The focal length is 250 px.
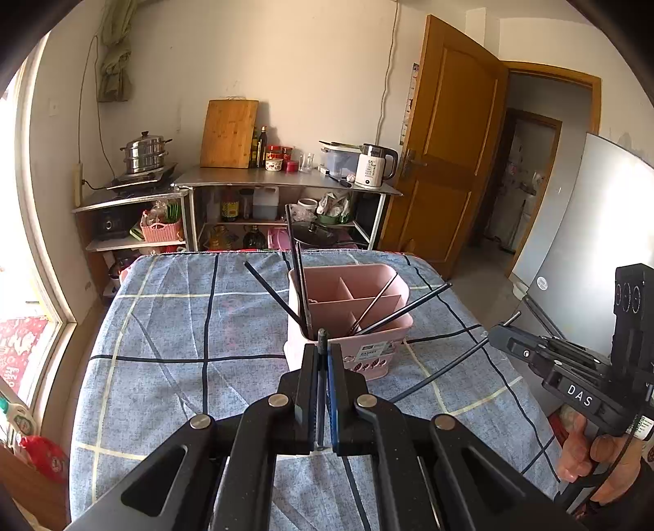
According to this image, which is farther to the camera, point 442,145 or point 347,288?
point 442,145

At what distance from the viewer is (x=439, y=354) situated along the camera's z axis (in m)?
0.41

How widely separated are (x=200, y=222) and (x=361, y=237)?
3.240 feet

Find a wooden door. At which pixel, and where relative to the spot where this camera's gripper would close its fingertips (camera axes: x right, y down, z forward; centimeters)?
(454, 155), offset (84.7, -88.1, 118.4)

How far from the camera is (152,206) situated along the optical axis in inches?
41.95

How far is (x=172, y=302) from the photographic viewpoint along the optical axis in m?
0.41

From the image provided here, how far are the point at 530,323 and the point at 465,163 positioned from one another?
45.55 inches

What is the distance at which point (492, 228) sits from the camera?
9.651 feet

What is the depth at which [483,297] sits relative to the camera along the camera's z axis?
1.97 meters

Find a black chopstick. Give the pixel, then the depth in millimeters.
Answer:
[322,339], 125 millimeters

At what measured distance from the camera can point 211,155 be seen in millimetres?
1250

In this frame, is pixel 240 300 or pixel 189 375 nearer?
pixel 189 375

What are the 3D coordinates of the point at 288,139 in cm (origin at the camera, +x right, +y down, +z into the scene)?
(-22.1, -91.9, 138.0)

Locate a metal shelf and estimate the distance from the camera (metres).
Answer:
(286, 180), 1.200 metres

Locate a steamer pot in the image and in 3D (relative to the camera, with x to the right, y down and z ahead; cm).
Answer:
[145, 153], at (-91.2, -67.6, 90.8)

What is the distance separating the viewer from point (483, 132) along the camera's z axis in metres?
1.23

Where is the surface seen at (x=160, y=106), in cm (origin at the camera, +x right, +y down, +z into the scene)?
(-99.6, -109.5, 99.0)

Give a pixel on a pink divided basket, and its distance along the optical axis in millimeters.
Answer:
(381,280), 358 millimeters

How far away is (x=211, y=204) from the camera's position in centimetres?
135.2

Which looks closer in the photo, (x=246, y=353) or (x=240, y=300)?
(x=246, y=353)

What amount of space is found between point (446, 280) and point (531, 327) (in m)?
1.29

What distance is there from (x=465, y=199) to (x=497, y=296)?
110.8cm
